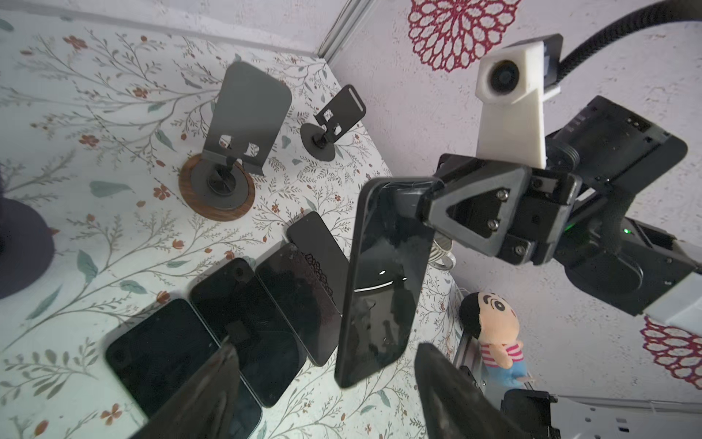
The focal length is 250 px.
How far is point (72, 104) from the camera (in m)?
0.261
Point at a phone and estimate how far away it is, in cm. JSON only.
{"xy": [391, 246], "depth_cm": 15.9}
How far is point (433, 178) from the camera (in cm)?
16.4
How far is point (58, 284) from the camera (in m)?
0.206
